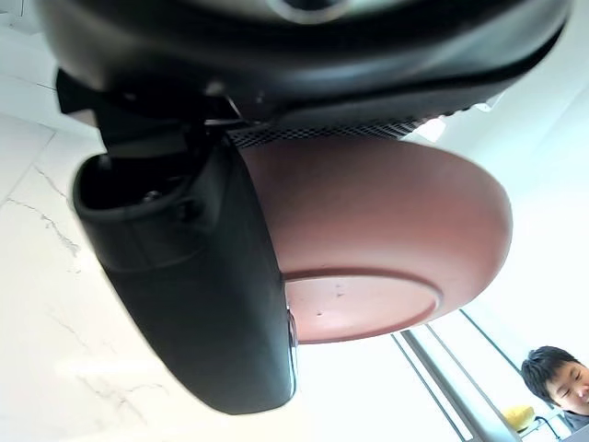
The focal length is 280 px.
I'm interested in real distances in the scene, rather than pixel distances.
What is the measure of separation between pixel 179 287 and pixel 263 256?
0.019 meters

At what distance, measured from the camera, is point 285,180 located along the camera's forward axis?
77mm

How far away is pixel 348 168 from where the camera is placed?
7.9 cm

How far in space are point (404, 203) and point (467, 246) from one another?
0.097 feet

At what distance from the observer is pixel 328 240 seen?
0.083 m

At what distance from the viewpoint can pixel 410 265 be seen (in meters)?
0.088

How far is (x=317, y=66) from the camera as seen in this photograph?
0.161 feet

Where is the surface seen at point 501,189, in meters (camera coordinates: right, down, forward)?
(0.075, -0.013, 0.103)

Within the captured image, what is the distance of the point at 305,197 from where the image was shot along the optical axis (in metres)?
0.081

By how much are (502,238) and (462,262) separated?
0.067ft

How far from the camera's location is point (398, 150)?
81 millimetres

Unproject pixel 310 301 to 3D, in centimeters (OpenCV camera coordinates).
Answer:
(0.4, 2.7, 9.6)

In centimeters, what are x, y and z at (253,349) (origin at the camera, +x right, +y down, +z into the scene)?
(-1.1, 2.9, 6.5)

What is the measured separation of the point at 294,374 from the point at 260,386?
38 millimetres

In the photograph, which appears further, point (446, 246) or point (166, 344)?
point (446, 246)

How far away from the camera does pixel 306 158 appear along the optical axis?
0.078 meters

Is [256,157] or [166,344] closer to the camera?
[166,344]

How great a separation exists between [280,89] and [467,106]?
4.4cm

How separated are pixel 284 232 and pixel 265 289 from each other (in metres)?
0.023

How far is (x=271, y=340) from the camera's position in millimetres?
69

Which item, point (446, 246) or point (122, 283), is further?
point (446, 246)
